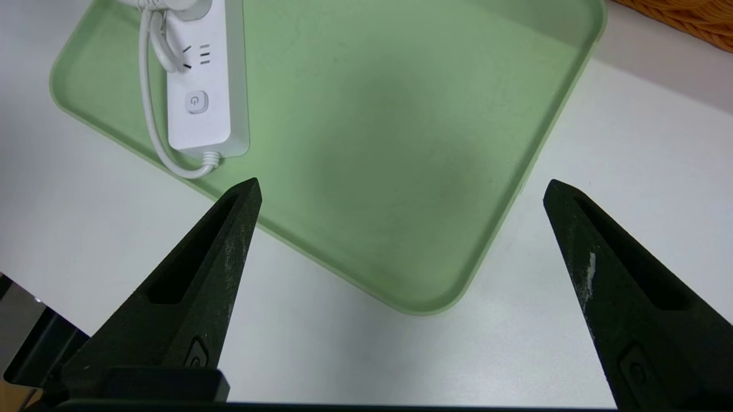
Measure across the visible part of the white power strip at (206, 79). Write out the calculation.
Actual size ≈ 5.5 cm
Edges: (167, 81), (245, 78)
Size in pixels = √((245 - 167)² + (81 - 78)²) = 78 px
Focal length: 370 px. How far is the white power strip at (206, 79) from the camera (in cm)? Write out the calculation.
Depth = focal length · actual size / size in pixels = 370 · 5.5 / 78 = 26.1 cm
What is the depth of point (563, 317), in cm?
24.4
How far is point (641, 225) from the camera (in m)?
0.25
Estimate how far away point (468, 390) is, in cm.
24.6
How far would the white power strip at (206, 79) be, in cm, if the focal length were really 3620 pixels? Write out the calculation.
Depth = focal length · actual size / size in pixels = 3620 · 5.5 / 78 = 255.3 cm
